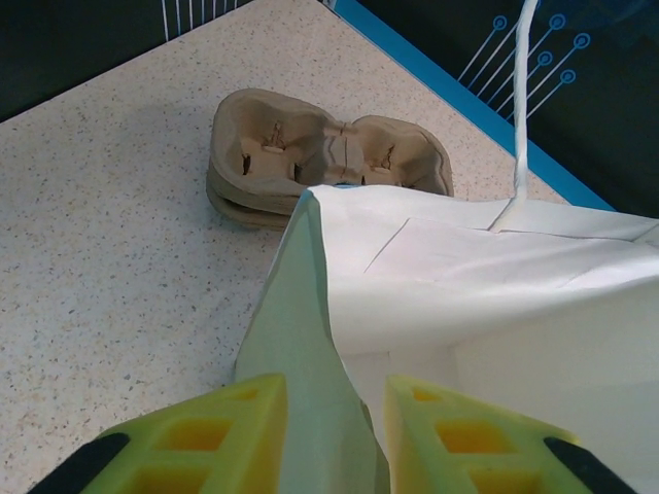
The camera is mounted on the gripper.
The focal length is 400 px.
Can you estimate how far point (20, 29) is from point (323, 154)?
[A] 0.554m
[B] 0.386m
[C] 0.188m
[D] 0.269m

[D] 0.269m

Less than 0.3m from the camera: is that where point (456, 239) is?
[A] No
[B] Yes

[B] Yes

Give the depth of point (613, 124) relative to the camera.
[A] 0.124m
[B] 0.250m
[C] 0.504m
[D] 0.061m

[C] 0.504m

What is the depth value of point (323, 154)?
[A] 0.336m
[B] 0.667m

[A] 0.336m

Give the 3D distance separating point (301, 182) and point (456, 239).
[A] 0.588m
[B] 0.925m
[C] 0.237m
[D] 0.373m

[C] 0.237m

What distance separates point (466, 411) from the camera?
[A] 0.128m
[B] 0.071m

[B] 0.071m

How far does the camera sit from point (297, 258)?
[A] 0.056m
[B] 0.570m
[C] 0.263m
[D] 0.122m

[D] 0.122m

